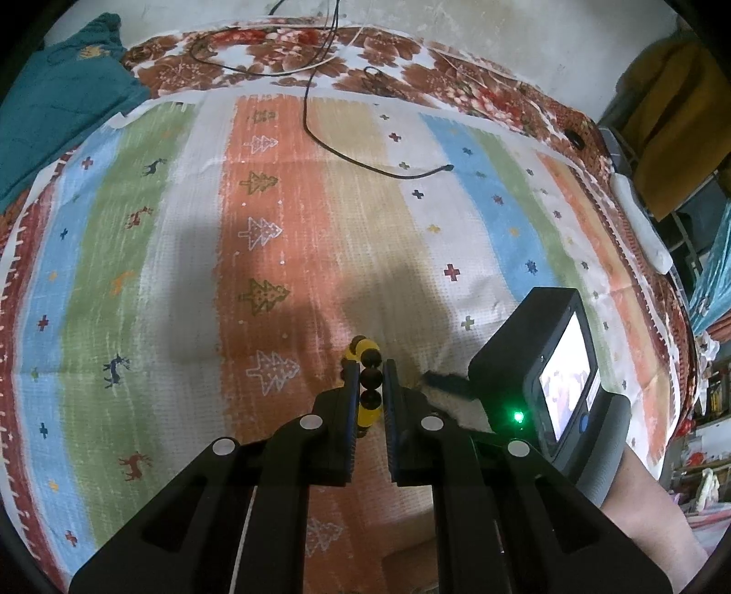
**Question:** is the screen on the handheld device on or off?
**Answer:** it's on

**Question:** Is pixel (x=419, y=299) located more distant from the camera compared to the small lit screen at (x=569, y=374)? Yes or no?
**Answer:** Yes.

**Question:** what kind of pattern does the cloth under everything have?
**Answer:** colorful stripes with little trees, animals and crosses

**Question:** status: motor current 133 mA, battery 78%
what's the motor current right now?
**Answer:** 133 mA

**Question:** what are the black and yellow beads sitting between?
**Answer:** they're between the two black gripper fingers.

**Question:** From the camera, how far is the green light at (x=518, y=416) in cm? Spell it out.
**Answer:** Nine centimetres.

